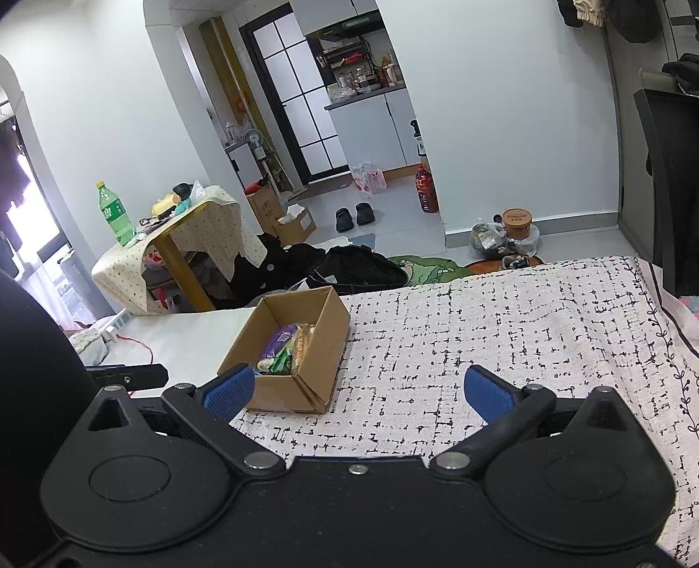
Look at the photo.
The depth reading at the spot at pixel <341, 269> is 130 centimeters.
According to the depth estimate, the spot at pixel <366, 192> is 256 centimeters from the camera.
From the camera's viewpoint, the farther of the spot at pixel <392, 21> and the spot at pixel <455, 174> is the spot at pixel <455, 174>.
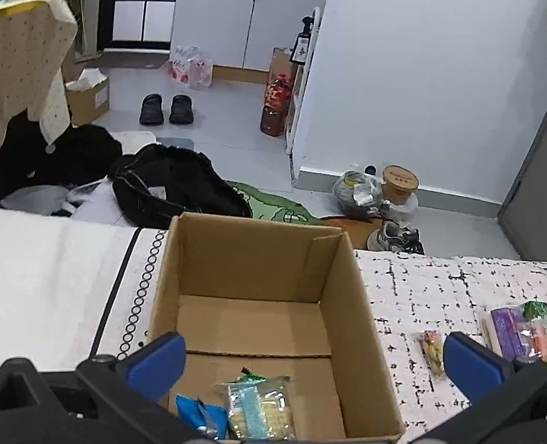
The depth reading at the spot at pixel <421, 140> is 139 centimeters.
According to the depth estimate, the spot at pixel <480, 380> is 10 centimeters from the camera.
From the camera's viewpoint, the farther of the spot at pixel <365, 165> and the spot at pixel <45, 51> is the spot at pixel <365, 165>.
